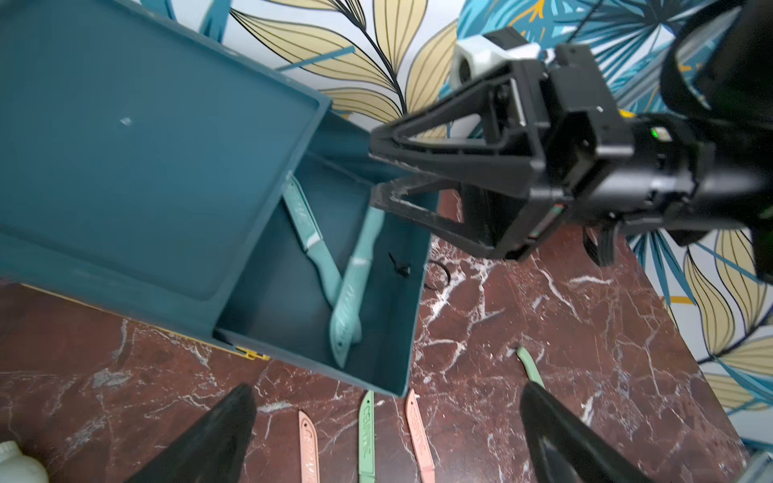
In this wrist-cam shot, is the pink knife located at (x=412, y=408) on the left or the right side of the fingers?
Right.

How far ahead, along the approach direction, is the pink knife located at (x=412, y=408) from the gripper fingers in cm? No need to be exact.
16 centimetres.

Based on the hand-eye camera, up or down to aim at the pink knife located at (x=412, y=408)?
Down.

